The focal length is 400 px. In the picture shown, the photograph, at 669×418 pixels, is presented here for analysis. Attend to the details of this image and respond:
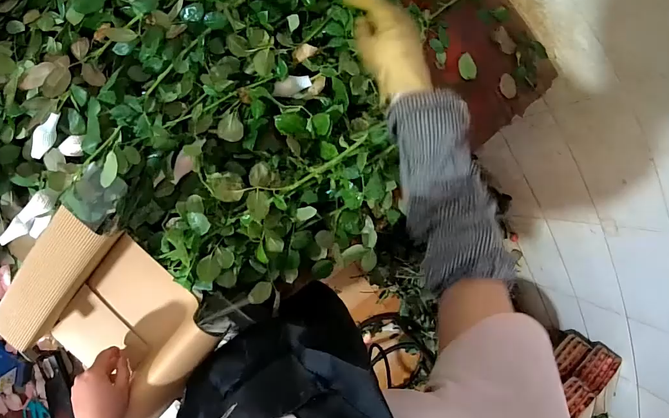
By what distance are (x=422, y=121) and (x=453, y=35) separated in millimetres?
366

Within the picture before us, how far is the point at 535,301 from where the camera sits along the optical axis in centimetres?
153.0

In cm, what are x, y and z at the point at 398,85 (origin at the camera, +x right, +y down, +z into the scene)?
(7.5, -13.6, 42.4)

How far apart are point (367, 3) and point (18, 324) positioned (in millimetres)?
617

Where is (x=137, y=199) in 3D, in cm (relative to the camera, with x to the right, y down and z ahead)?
(-29.4, -1.7, 54.5)

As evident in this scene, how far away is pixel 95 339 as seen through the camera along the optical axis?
0.479 m

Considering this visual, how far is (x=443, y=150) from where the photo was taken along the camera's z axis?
1.370 feet

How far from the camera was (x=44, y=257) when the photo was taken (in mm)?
389

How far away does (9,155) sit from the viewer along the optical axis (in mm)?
440

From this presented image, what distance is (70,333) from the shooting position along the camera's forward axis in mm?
478

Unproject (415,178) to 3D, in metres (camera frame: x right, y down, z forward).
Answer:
(0.092, -0.034, 0.441)

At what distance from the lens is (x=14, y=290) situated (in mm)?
377

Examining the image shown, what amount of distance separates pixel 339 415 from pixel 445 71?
626 mm

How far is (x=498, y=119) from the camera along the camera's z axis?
707 mm

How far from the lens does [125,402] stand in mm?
401
